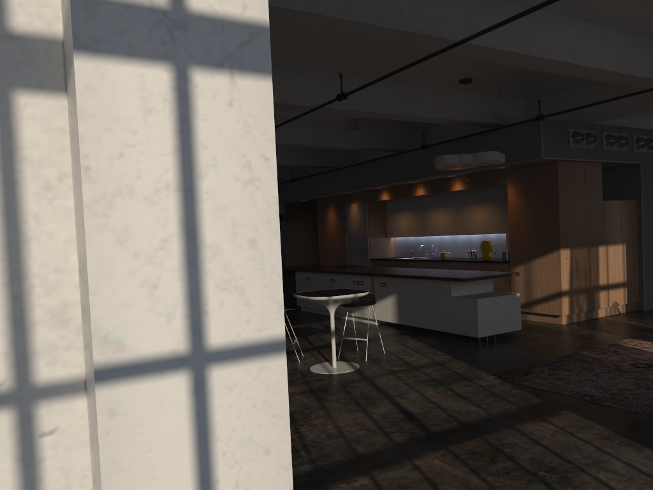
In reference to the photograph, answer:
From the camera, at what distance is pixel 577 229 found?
949 centimetres

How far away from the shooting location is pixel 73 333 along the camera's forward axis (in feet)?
3.86

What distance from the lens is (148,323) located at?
3.69ft

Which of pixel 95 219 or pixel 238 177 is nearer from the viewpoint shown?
pixel 95 219

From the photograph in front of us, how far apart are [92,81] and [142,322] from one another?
471 millimetres

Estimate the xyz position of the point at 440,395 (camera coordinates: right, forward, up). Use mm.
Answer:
(912, 5688, -1388)

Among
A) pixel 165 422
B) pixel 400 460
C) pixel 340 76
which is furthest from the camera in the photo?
pixel 340 76

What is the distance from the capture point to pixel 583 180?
956cm

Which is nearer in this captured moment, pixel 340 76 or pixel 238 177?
pixel 238 177

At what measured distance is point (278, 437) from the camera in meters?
1.28

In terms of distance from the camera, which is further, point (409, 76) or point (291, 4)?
point (409, 76)

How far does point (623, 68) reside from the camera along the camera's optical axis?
690 centimetres

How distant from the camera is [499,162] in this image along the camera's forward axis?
8642 mm

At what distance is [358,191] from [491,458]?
402 inches

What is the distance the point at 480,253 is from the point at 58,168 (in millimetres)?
11210

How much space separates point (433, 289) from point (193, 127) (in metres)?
7.83

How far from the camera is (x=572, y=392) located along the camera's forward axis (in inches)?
218

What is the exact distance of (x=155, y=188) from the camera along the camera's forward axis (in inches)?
44.6

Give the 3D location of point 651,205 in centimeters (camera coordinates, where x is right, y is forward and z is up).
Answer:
(560, 1051, 97)

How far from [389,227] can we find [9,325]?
1314cm

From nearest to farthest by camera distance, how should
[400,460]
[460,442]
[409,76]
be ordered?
[400,460] < [460,442] < [409,76]

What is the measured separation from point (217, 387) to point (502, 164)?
9020mm

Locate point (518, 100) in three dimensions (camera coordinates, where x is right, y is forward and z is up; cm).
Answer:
(301, 1012, 281)
